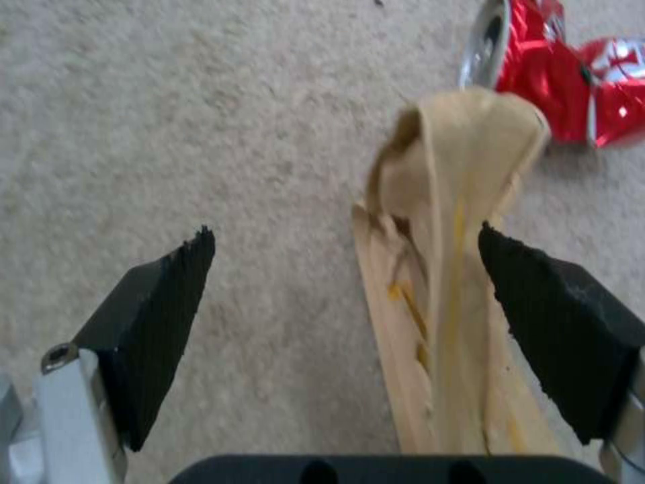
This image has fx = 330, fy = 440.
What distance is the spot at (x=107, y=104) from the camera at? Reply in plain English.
The estimated depth of the spot at (x=107, y=104) from the camera is 16.6 cm.
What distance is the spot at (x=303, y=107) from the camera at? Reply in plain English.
The estimated depth of the spot at (x=303, y=107) from the camera is 18.8 cm.
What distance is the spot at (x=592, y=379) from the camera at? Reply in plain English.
The estimated depth of the spot at (x=592, y=379) from the camera is 7.8 cm.
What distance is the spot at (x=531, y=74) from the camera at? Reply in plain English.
The estimated depth of the spot at (x=531, y=74) from the camera is 18.4 cm.
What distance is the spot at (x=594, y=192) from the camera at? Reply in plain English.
The estimated depth of the spot at (x=594, y=192) from the camera is 22.3 cm.
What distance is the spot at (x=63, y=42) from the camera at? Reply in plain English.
The estimated depth of the spot at (x=63, y=42) from the camera is 17.0 cm.
